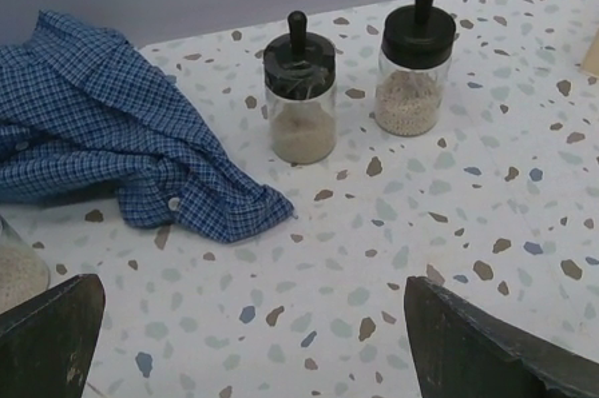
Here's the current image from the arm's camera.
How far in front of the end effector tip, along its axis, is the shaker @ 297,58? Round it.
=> That'd be 30 centimeters.
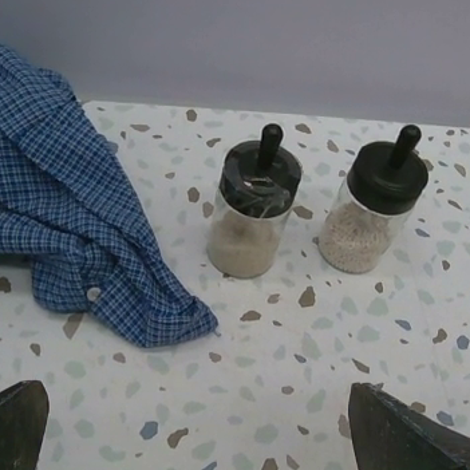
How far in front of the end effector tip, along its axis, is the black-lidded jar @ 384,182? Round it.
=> That'd be 27 centimeters.
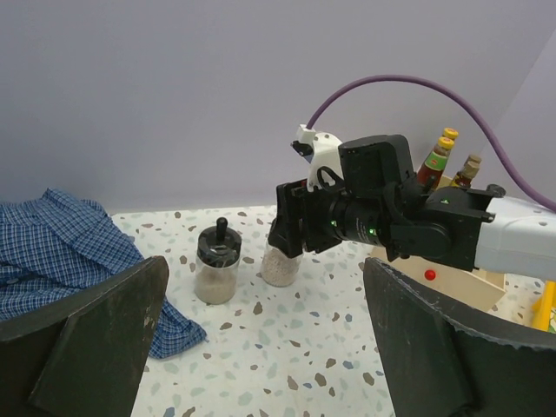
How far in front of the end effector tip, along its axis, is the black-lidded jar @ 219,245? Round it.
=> That'd be 20 centimeters.
